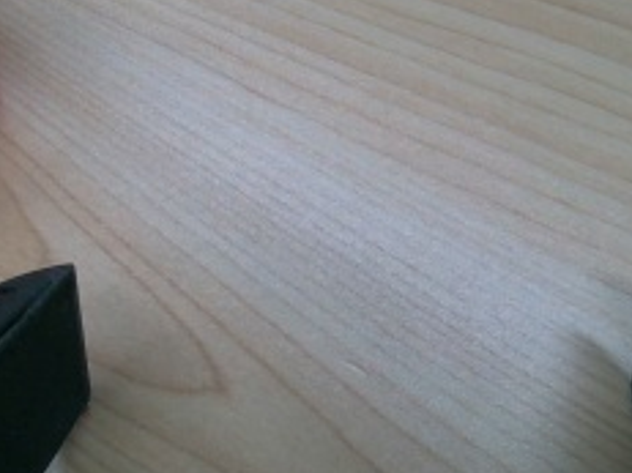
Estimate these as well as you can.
[INFO] measured depth of the spot at column 132, row 23: 13.6 centimetres
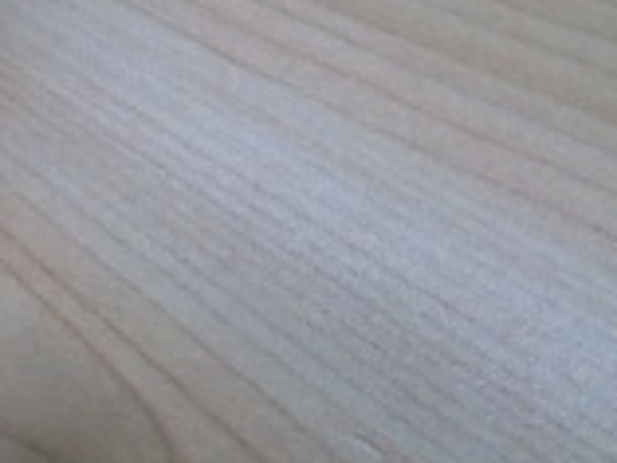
[INFO] measured depth of the spot at column 410, row 151: 12.1 centimetres
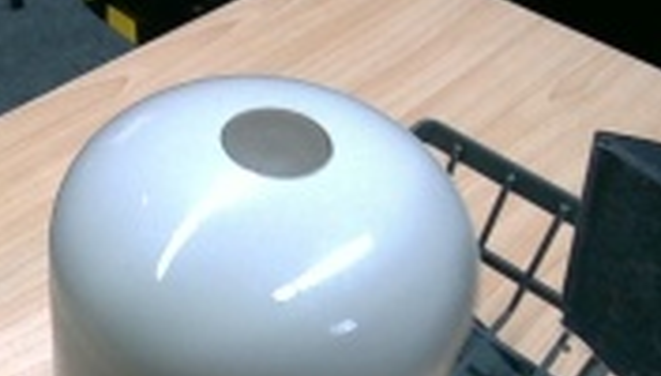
[INFO] measured depth of the spot at column 291, row 156: 10.1 centimetres
